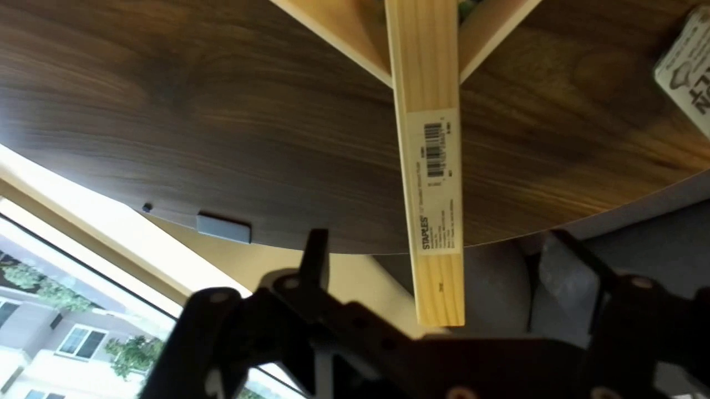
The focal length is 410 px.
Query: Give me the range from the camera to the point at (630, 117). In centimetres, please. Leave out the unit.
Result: 25.6
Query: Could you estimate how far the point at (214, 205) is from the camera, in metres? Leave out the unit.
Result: 0.367
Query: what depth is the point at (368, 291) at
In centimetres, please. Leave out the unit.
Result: 107.5
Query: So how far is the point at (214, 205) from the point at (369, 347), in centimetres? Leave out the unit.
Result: 31.3
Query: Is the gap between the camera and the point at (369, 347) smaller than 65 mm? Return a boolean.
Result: false
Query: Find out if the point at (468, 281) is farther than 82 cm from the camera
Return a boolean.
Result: true
